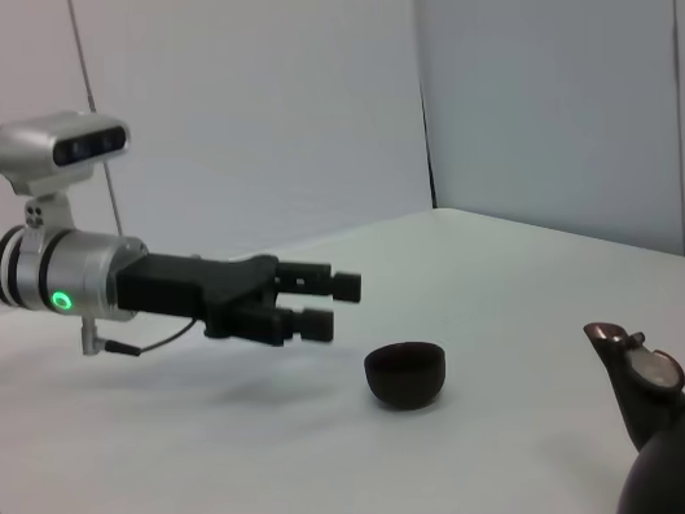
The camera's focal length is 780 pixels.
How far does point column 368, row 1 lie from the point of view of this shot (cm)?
94.6

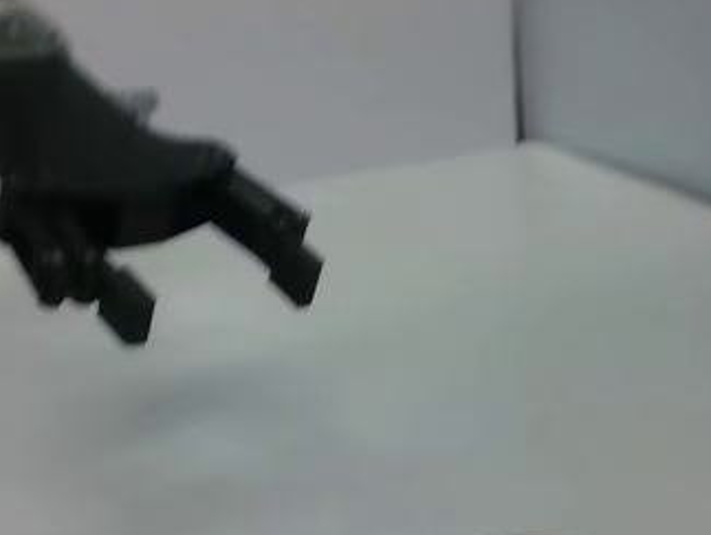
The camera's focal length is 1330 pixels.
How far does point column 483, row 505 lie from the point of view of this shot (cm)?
50.2

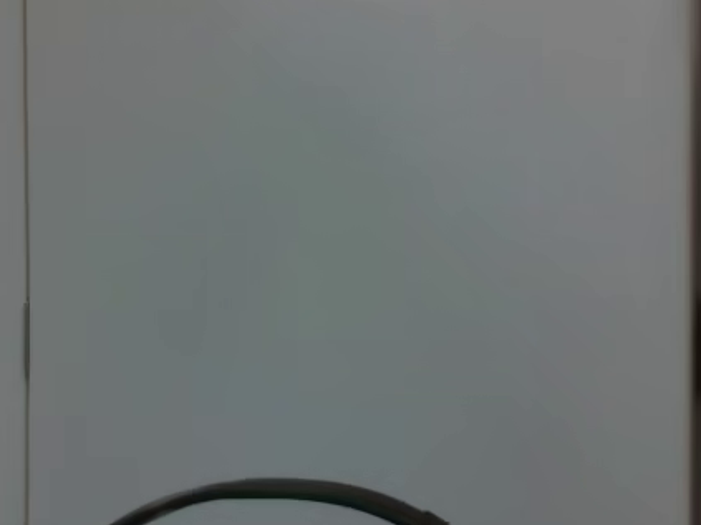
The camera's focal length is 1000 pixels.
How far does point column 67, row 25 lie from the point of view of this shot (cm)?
60.6

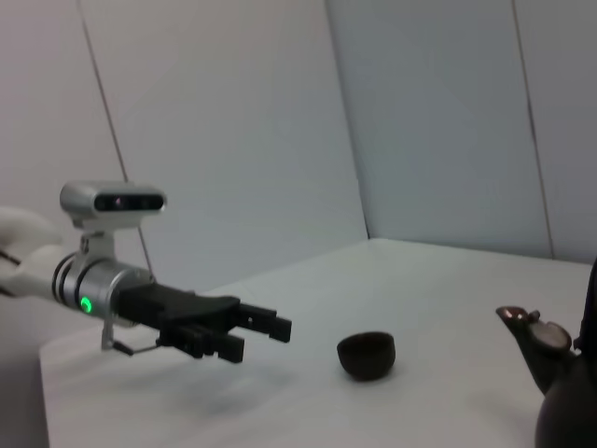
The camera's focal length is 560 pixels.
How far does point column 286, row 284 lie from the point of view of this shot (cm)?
86.8

